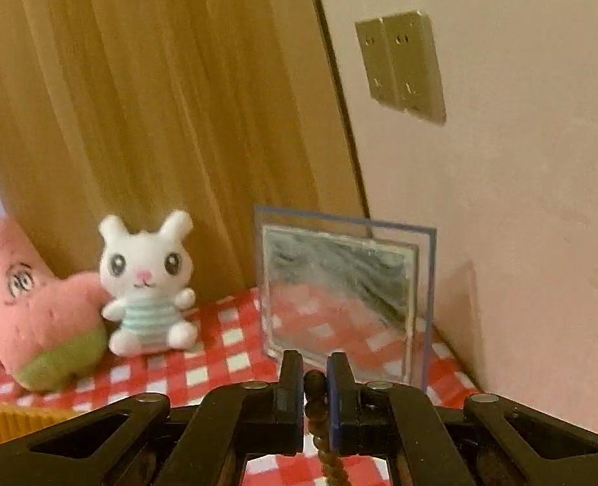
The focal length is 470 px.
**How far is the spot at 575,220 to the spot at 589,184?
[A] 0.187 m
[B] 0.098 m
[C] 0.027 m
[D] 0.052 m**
C

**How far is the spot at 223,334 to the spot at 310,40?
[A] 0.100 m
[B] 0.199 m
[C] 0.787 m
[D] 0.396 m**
D

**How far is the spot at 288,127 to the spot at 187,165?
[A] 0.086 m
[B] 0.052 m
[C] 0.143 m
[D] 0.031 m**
C

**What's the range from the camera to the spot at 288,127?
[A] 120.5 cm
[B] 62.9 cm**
B

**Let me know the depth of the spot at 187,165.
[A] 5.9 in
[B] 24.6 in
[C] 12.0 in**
B

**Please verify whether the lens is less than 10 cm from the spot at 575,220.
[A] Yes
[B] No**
B

